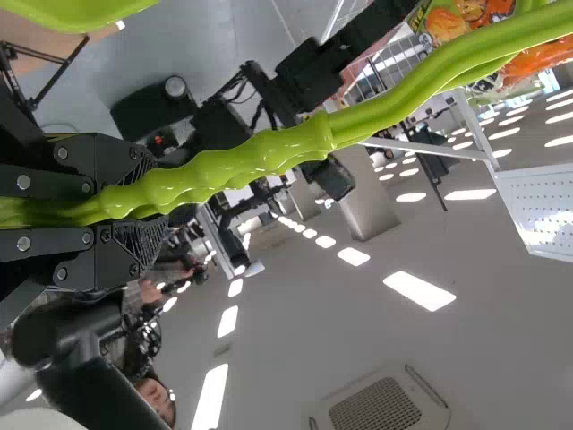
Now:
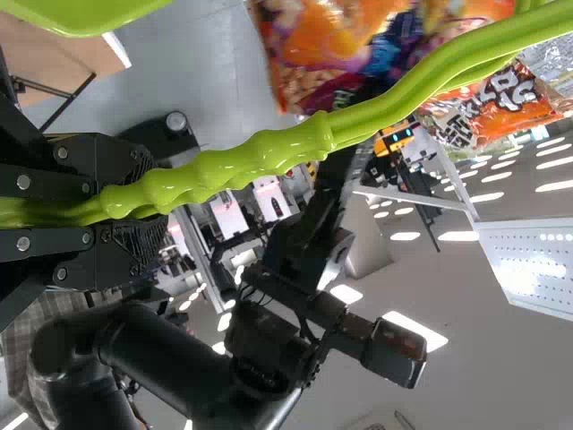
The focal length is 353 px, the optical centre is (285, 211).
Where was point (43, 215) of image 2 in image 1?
on the gripper
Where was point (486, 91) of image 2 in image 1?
hidden
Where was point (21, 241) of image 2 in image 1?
on the gripper
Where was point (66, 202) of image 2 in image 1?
on the gripper
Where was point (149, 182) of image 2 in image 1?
moved
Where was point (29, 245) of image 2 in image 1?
on the gripper
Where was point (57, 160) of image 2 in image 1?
on the gripper
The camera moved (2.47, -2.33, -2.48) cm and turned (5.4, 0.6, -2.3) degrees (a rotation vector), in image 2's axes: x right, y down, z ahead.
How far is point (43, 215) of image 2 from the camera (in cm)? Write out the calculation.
In image 1: it moves with the camera, so can't triangulate
Depth ≈ 13.8 cm
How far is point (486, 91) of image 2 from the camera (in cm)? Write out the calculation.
In image 1: hidden, so can't triangulate
Depth ≈ 81.2 cm
